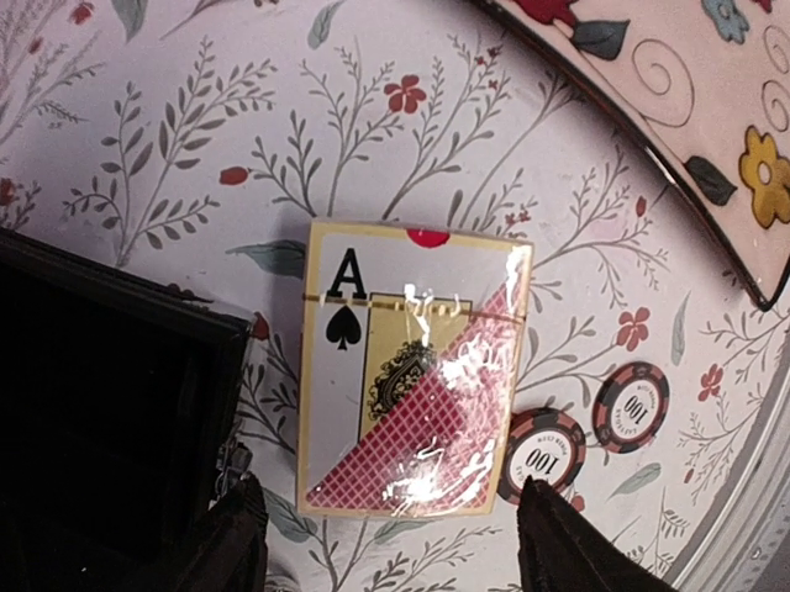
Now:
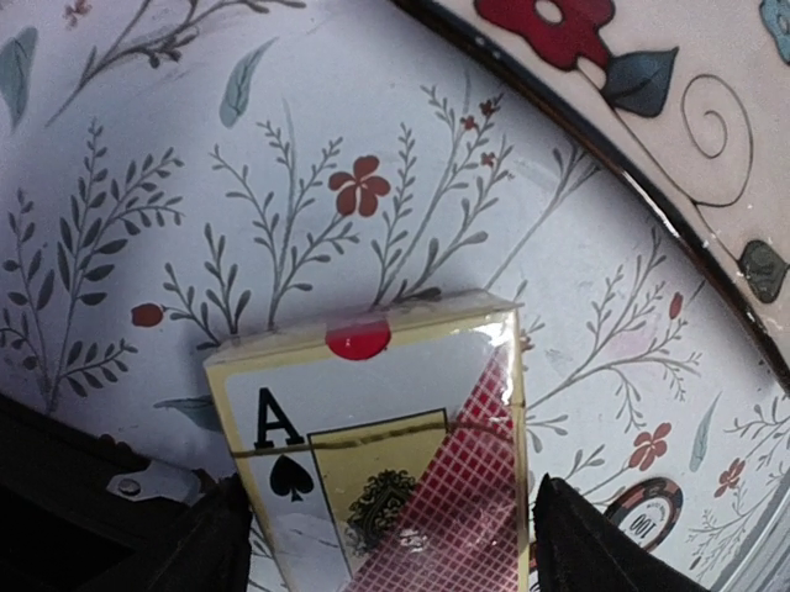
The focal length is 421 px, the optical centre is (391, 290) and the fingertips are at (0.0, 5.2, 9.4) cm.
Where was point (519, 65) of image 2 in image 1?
[514, 17]
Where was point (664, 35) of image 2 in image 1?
[619, 11]
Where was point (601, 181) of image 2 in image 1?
[575, 108]
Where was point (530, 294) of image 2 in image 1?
[525, 178]
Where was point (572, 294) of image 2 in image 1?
[557, 182]
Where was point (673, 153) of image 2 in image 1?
[628, 86]
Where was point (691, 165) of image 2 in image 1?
[643, 96]
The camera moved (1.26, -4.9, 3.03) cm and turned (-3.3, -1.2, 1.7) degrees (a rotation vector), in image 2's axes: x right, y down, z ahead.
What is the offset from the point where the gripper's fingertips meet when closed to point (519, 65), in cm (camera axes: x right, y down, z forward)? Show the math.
Same point in image 1: (514, 17)
Lens distortion: too large to triangulate
Depth by eye ~ 7.7 cm
Right of the camera ~ 2.7 cm
Down from the camera ~ -4.7 cm
From the fingertips = (right, down, depth) - fingertips = (2.7, -4.7, 7.7) - (0.0, 5.2, 9.4) = (2.7, -9.9, -1.7) cm
Between the fingers? no
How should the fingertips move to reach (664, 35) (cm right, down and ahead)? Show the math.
Same point in image 1: (619, 11)
Lens distortion: too large to triangulate
Depth by eye ~ 8.7 cm
Right of the camera ~ 7.8 cm
Down from the camera ~ -7.3 cm
From the fingertips = (right, down, depth) - fingertips = (7.8, -7.3, 8.7) - (0.0, 5.2, 9.4) = (7.8, -12.5, -0.7) cm
Between the fingers? no
